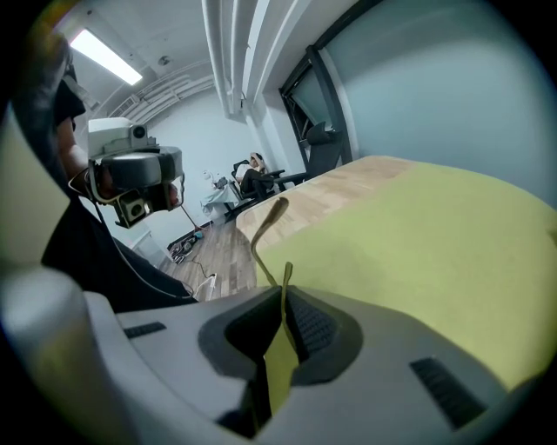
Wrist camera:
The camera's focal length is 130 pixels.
the point at x=300, y=146 range from camera	1861 millimetres
the point at x=366, y=120 range from camera	811 millimetres
the point at x=182, y=145 range from camera	2085 millimetres
the point at x=387, y=130 range from camera	702 millimetres
the point at x=348, y=302 range from camera	66 millimetres
the point at x=363, y=255 range from camera	179 millimetres
camera range to the point at x=199, y=180	2418 millimetres
true distance the point at x=182, y=145 to the point at x=199, y=180	829 millimetres
